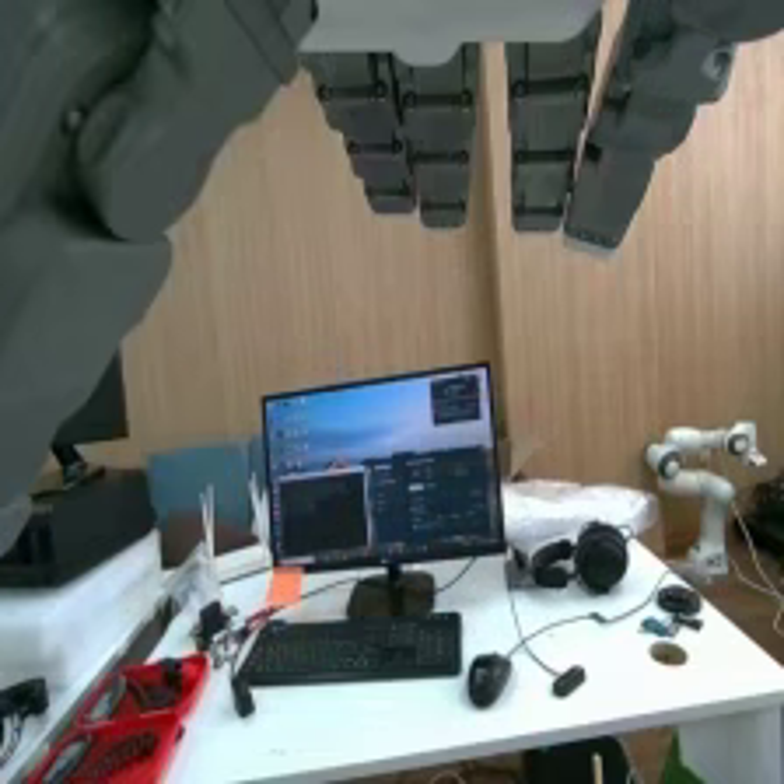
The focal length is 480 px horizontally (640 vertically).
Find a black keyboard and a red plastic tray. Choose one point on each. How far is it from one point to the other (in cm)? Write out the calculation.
Black keyboard: pixel (351, 649), depth: about 97.3 cm
Red plastic tray: pixel (148, 687), depth: about 95.1 cm
Difference across the image: about 40.7 cm
Depth difference = 97.3 - 95.1 = 2.2 cm
Straight-line distance = sqrt(difference across the image^2 + depth difference^2) = sqrt(40.7^2 + 2.2^2) = 40.8 cm
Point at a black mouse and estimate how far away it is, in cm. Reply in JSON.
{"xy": [488, 680], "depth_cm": 81.9}
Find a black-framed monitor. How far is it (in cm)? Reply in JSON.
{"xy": [383, 474], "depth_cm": 112.2}
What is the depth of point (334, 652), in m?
0.97
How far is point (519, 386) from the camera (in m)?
2.64
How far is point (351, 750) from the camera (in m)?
0.76
